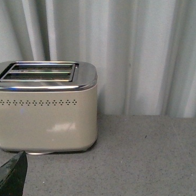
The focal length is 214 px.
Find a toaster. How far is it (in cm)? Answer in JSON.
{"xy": [41, 106], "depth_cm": 42.8}
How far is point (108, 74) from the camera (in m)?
0.605
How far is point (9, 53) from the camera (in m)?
0.570
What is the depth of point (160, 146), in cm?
53.1
